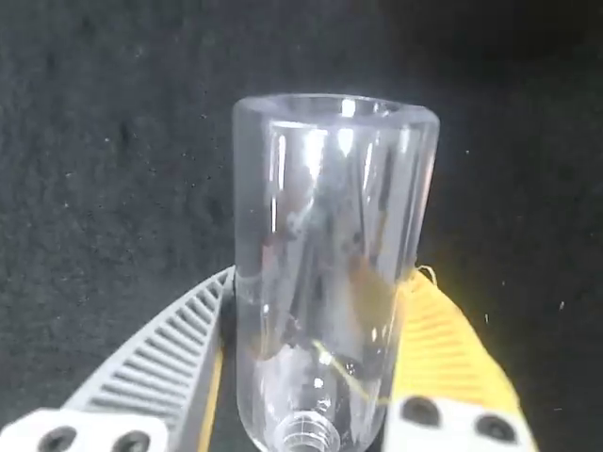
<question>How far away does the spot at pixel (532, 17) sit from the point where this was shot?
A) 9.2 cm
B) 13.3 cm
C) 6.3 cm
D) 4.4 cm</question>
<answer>B) 13.3 cm</answer>
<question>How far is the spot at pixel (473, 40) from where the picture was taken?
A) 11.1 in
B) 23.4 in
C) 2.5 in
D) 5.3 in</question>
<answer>D) 5.3 in</answer>
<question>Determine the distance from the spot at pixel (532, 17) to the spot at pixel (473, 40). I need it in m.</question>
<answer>0.019 m</answer>
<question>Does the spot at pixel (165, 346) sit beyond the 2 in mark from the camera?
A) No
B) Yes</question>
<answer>B) Yes</answer>
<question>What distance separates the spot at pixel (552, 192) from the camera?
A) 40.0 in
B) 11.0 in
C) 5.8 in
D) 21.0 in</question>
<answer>C) 5.8 in</answer>
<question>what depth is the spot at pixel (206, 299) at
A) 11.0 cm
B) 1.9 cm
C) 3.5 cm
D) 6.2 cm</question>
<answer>A) 11.0 cm</answer>
